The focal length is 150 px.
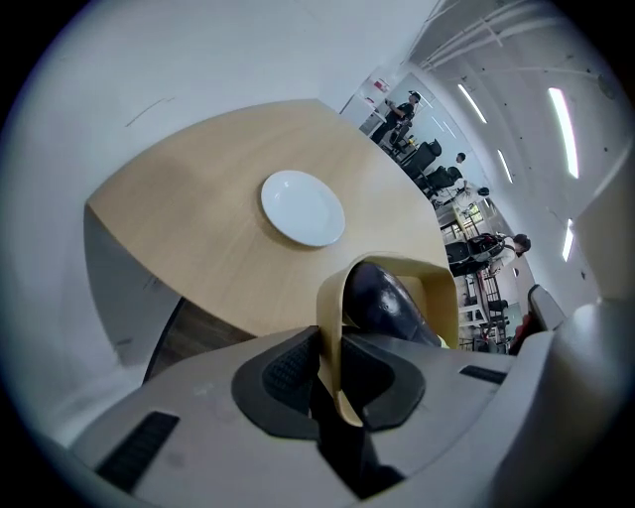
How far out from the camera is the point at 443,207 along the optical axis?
262.0 centimetres

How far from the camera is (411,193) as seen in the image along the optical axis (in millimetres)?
638

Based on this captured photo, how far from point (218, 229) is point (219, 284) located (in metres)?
0.066

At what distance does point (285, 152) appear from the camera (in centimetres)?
27.2

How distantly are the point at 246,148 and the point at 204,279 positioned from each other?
0.238 metres

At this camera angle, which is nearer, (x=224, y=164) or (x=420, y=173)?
(x=224, y=164)

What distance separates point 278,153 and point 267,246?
0.676 ft

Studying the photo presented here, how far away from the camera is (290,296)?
0.176 metres

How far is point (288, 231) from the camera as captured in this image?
0.202m

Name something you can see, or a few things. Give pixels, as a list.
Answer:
- eggplant [382,303]
- yellow bowl [441,298]

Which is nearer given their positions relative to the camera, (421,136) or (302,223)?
(302,223)

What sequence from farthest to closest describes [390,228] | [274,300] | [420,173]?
1. [420,173]
2. [390,228]
3. [274,300]

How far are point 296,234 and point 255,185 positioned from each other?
0.335 feet

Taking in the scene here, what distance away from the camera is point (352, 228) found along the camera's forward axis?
28.6 centimetres

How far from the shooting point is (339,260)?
0.782 ft

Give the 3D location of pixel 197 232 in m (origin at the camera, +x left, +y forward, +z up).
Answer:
(0.140, 0.144, 0.024)

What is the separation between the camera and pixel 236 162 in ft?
0.668

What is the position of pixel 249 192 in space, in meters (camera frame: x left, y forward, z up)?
(0.101, 0.198, 0.089)
